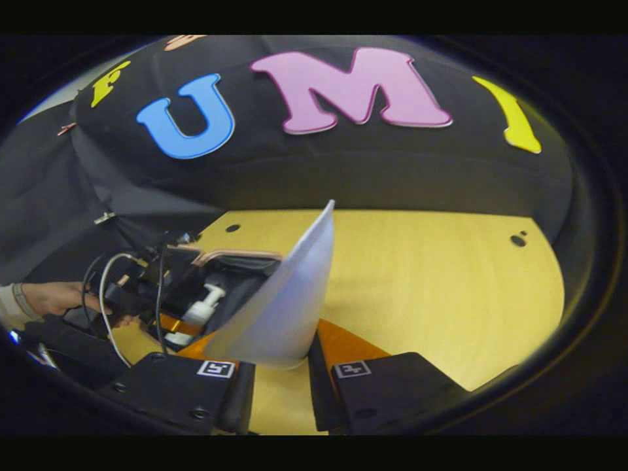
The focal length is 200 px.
Could you estimate how far the spot at pixel (266, 216) is from the camera? No need to be exact.
Answer:
The spot at pixel (266, 216) sits 67cm from the camera.
distance camera the spot at pixel (396, 275)
No need to be exact.
Answer:
The spot at pixel (396, 275) is at a depth of 36cm.
I wonder if the spot at pixel (348, 267) is further away from the camera than the spot at pixel (189, 378). Yes or no?
Answer:
yes
Looking at this photo, what's the depth of the spot at pixel (409, 290)? No need to be exact.
Answer:
The range from the camera to the spot at pixel (409, 290) is 32cm.
What's the camera depth reading for the spot at pixel (227, 165)? No need to be exact.
Answer:
Along the camera's viewing axis, the spot at pixel (227, 165) is 51cm out.
